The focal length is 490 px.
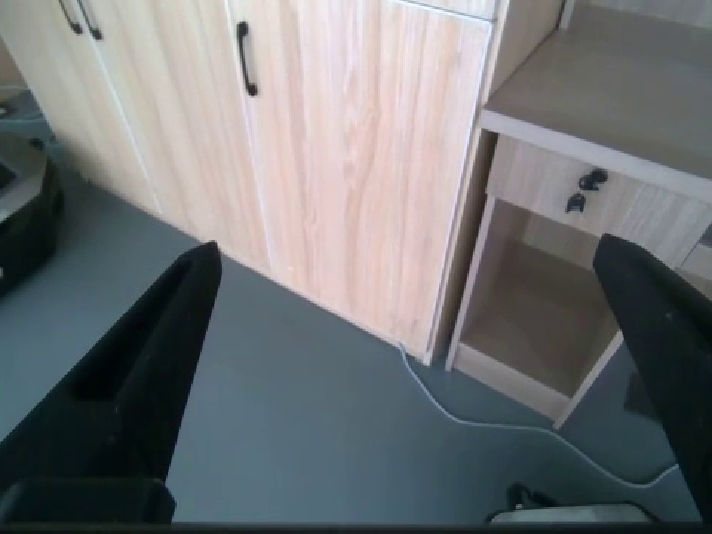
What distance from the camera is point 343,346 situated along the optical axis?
1056mm

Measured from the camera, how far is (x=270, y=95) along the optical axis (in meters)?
0.76

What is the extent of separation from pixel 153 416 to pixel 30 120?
1.74 metres

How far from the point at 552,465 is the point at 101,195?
4.076ft

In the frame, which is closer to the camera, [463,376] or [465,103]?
[465,103]

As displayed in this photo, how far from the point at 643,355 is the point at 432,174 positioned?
1.999 feet

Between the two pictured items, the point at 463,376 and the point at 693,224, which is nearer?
the point at 693,224

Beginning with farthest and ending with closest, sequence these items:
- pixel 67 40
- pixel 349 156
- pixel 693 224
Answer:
pixel 67 40
pixel 349 156
pixel 693 224

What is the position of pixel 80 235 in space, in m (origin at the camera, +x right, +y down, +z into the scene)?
(-0.679, -0.078, 1.213)

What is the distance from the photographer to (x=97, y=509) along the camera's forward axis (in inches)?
2.54

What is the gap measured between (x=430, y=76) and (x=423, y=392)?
0.62 metres

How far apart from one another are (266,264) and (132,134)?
38.8cm

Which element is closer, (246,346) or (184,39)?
(184,39)

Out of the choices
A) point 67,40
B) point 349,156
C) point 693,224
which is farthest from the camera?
point 67,40

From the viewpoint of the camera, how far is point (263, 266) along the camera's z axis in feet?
3.56

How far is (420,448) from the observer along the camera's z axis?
922 millimetres

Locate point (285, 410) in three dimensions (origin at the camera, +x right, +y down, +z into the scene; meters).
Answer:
(-0.140, 0.282, 0.961)

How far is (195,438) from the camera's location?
919mm

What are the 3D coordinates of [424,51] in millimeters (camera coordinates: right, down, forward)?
(82, -258, 592)

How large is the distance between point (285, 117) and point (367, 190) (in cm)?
17.1

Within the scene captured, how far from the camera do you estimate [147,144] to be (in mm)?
1029

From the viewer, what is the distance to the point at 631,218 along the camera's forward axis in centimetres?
59.8

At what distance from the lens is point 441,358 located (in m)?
1.03
